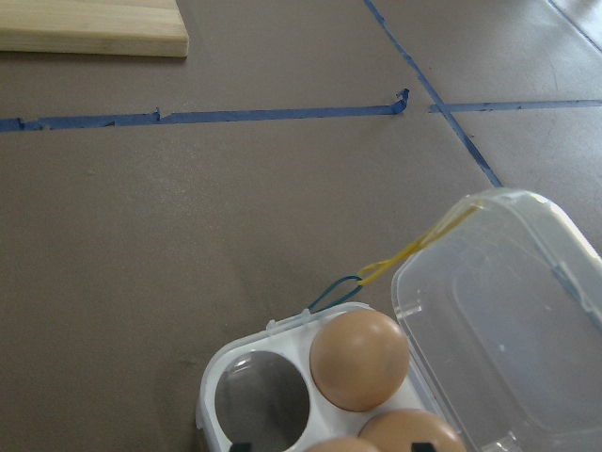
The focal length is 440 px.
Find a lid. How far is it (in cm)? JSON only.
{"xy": [499, 303], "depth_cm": 19.0}
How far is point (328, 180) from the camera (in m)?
0.32
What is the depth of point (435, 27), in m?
0.51
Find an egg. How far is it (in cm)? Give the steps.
Pixel: (360, 352)
Endpoints: (323, 395), (395, 323)
Apparent size = sqrt((395 - 323)^2 + (395 - 323)^2) = 102 px
True size ≈ 4.6 cm
Depth = focal length * true size / apparent size = 440 * 4.6 / 102 = 19.8 cm
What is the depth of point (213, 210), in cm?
27.1
